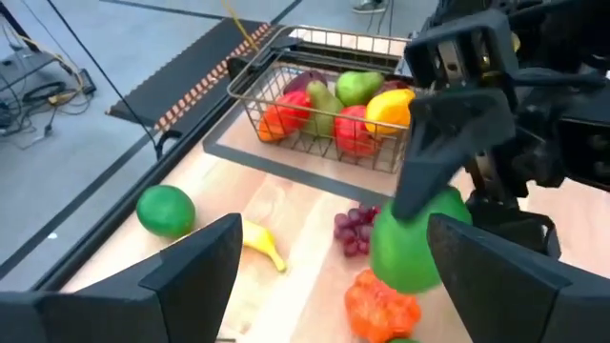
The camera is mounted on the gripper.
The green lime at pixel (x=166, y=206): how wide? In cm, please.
7.3 cm.
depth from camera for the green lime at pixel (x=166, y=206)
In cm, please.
40.1 cm.
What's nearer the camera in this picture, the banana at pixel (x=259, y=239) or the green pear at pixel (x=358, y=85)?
The banana.
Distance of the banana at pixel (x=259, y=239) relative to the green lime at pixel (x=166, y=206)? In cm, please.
13.0 cm.
